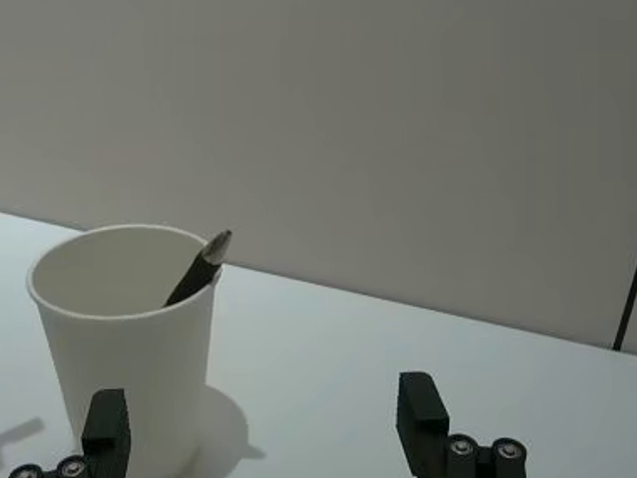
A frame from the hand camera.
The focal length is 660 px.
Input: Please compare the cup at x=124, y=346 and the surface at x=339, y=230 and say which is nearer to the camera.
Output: cup at x=124, y=346
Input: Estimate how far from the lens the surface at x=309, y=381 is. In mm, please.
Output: 418
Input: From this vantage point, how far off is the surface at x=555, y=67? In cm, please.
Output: 39.6
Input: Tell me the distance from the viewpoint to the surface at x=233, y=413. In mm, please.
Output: 386
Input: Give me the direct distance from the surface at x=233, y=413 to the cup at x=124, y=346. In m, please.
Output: 0.129
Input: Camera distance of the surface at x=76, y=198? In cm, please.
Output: 55.9
